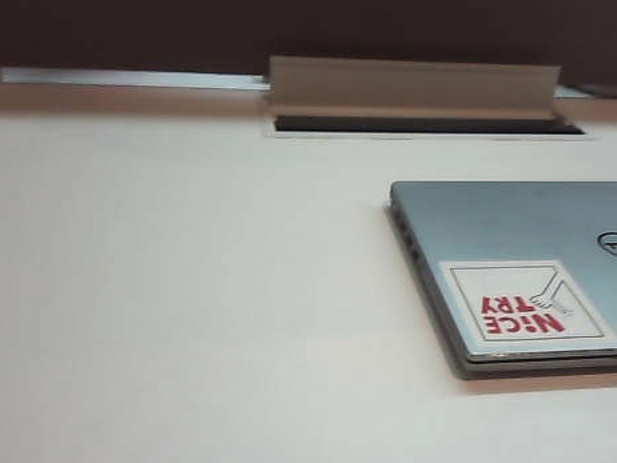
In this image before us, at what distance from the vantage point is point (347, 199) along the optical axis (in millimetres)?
540

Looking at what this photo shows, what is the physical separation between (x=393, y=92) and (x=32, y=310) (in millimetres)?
507

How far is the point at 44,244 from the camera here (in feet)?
1.50

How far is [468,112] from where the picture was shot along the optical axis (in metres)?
0.77

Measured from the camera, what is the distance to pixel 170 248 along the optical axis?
45.8 centimetres

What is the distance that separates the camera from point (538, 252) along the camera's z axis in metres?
0.43

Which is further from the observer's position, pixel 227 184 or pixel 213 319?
pixel 227 184

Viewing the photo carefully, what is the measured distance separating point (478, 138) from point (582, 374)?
0.39 meters

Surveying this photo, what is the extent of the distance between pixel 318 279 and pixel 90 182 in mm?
237

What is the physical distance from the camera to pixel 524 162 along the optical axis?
2.080 ft

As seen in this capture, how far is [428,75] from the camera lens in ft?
2.46

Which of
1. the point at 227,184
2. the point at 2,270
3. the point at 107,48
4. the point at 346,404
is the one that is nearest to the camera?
the point at 346,404

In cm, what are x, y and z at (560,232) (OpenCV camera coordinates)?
(19.7, 0.1, 46.2)

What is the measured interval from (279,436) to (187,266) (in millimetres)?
169

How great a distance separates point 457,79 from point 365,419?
549 millimetres

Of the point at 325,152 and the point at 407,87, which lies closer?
the point at 325,152

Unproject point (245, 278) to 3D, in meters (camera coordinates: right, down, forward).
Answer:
(-0.044, 0.033, 0.430)

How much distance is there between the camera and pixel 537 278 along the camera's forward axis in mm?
406

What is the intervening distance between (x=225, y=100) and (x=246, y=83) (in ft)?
0.15

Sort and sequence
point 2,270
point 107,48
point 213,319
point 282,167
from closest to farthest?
point 213,319 < point 2,270 < point 282,167 < point 107,48

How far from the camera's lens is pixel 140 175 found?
0.56 m

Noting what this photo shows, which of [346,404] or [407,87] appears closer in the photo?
[346,404]

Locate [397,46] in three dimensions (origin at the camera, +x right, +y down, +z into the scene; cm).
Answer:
(11.1, -23.0, 76.2)
